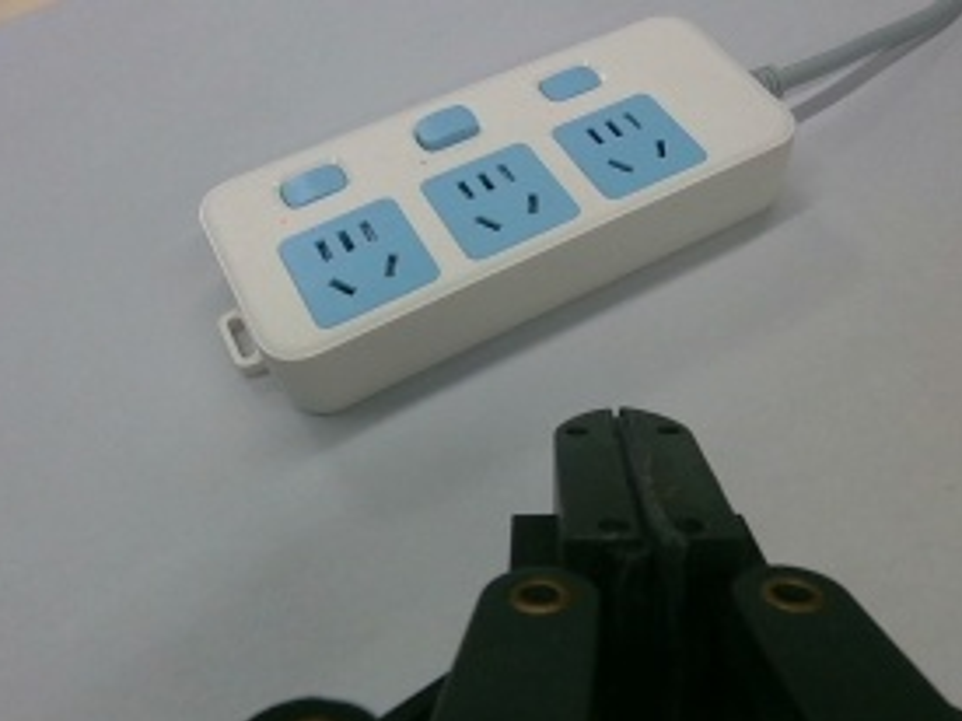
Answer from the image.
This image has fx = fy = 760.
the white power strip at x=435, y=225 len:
17.7 centimetres
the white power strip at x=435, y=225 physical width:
7.1 centimetres
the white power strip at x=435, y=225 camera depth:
20.6 centimetres
